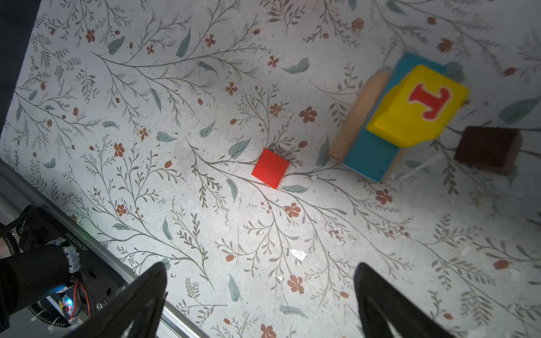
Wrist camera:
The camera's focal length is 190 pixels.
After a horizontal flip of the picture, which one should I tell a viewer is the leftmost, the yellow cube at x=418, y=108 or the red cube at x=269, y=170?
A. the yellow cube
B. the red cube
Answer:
A
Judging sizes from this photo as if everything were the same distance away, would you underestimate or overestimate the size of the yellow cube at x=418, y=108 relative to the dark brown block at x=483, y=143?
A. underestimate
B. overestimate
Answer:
B
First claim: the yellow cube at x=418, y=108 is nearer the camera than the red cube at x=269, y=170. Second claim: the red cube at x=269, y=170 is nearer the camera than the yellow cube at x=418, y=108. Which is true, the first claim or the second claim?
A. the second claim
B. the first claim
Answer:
B
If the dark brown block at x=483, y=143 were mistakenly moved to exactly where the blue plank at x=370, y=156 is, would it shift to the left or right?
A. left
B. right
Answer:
A
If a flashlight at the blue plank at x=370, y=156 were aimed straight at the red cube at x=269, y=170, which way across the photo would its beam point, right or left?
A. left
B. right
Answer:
A
